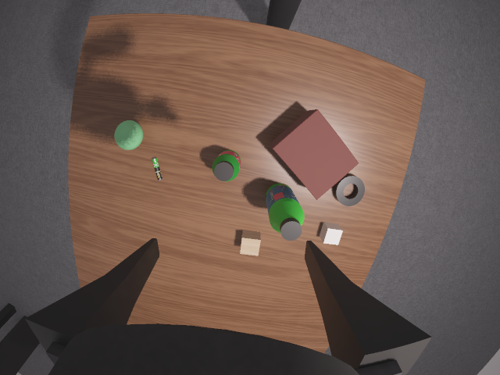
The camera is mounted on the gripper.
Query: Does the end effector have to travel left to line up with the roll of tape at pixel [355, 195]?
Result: nope
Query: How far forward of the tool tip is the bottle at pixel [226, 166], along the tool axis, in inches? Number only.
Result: 10.1
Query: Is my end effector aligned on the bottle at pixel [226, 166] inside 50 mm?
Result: yep
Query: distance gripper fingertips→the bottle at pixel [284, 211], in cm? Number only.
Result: 24.0
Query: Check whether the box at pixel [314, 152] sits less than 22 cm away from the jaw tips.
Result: nope
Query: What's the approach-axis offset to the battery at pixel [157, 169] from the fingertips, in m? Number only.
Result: 0.340
